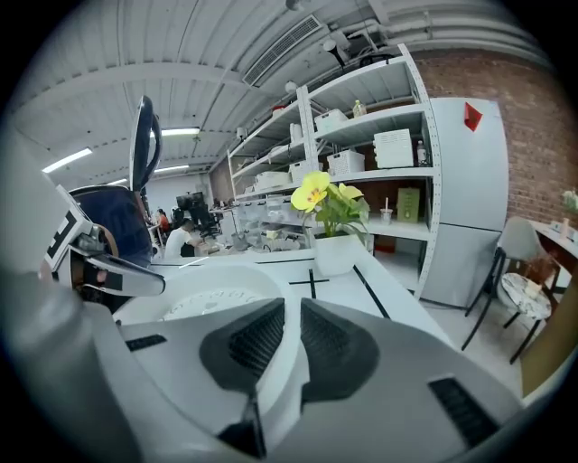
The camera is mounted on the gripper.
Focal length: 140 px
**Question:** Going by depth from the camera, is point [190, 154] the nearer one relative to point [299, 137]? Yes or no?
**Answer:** No.

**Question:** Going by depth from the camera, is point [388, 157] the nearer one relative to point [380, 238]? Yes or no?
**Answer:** Yes.

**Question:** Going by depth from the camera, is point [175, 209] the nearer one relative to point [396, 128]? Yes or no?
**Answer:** No.

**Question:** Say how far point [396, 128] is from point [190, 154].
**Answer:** 5.37 metres.

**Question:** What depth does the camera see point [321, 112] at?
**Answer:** 1.27 metres.

